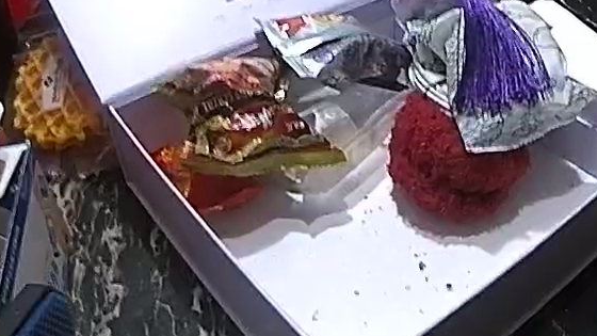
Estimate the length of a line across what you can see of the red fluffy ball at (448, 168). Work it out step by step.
Real size ≈ 7.2 cm
Opposite edges: (389, 137), (505, 198)
Size in the image = √((505 − 389)² + (198 − 137)²) = 131 px
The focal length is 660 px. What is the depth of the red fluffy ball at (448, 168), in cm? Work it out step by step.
Distance from the camera = focal length × real size ÷ size in the image = 660 × 7.2 ÷ 131 = 36.3 cm
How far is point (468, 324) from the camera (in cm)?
25.6
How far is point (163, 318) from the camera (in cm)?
30.9
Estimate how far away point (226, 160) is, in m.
0.328
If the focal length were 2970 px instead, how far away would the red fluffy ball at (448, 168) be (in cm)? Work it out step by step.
Distance from the camera = focal length × real size ÷ size in the image = 2970 × 7.2 ÷ 131 = 163.2 cm
